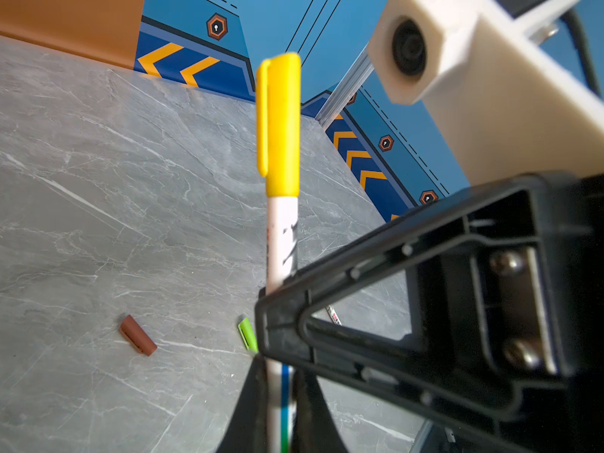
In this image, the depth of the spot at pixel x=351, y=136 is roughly 842 mm.
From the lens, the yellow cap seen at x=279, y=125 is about 78 mm away.
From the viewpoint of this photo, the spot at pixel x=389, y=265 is 73 mm away.
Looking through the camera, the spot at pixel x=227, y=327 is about 306 mm away.
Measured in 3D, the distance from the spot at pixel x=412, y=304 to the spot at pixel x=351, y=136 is 816 mm.
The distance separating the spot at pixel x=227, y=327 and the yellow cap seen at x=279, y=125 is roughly 283 mm.
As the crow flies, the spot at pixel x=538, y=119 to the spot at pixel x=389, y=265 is 61 mm.
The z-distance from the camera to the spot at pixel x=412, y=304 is 93 mm.
